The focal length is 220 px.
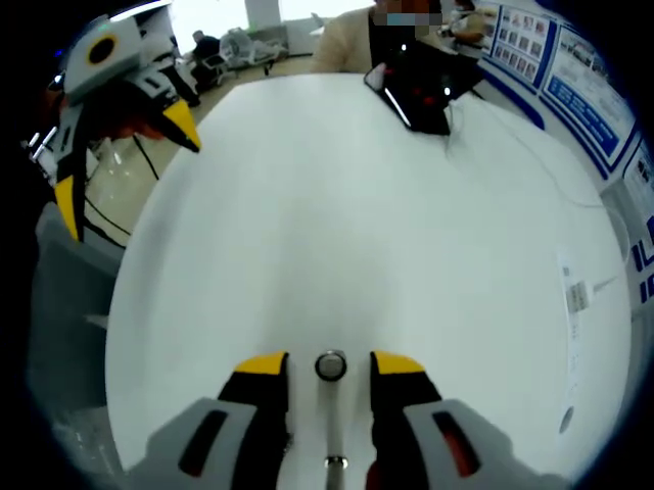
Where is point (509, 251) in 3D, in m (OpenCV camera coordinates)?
(0.187, -0.002, 0.167)

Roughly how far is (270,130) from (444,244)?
262 millimetres

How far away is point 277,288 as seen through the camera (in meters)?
0.16

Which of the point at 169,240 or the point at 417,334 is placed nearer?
the point at 417,334

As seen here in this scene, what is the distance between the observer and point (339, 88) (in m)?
0.32

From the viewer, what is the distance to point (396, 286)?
0.524 feet

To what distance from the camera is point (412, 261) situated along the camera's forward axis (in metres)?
0.17

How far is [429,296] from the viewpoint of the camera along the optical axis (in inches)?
6.08

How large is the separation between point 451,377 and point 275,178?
0.25 m

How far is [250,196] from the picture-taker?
203 mm

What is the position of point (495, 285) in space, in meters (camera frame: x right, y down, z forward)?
(0.152, 0.030, 0.154)

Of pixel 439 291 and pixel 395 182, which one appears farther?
pixel 395 182

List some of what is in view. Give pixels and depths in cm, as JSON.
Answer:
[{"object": "pin", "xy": [329, 365], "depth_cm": 8.8}]

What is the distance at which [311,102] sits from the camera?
292mm

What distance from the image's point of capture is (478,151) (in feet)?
0.77

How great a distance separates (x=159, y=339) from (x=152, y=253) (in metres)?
0.10

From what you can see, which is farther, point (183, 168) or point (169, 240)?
point (183, 168)

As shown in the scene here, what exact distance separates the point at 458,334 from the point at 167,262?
27.7cm
